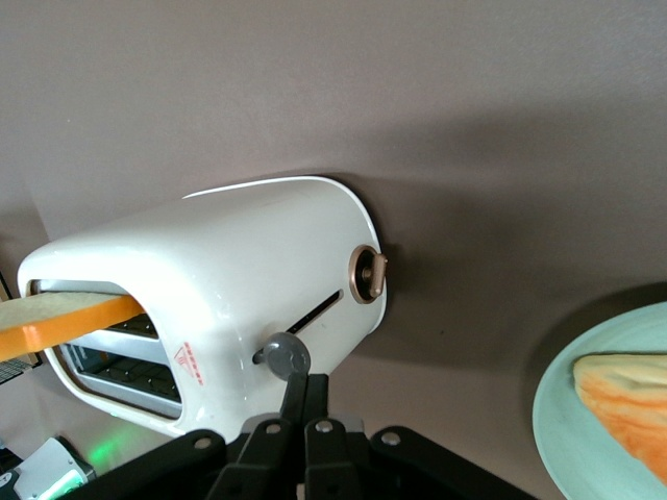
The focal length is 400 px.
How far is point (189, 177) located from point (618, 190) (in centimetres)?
35.1

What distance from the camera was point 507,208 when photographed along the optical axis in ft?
0.83

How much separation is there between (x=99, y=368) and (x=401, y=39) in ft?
1.05

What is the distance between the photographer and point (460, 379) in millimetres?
312

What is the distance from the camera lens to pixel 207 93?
1.138 feet

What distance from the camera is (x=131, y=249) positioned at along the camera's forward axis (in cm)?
20.4

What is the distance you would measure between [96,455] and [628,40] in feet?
3.51

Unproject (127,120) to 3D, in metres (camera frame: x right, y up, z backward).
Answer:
(-0.220, 0.137, -0.416)

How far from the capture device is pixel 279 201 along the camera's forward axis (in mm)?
253

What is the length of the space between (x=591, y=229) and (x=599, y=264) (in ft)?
0.07

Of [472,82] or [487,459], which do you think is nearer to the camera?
[472,82]

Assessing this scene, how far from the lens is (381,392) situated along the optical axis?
0.36 meters

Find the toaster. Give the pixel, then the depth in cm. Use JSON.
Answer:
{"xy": [270, 261], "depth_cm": 21.0}

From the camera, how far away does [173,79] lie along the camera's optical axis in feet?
1.19

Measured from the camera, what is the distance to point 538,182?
238 mm

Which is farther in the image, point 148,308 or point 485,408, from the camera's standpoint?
point 485,408

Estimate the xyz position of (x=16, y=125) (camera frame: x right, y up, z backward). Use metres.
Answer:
(-0.438, 0.171, -0.541)

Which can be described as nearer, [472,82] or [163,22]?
[472,82]

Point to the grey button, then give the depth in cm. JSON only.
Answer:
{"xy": [282, 355], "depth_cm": 18.1}
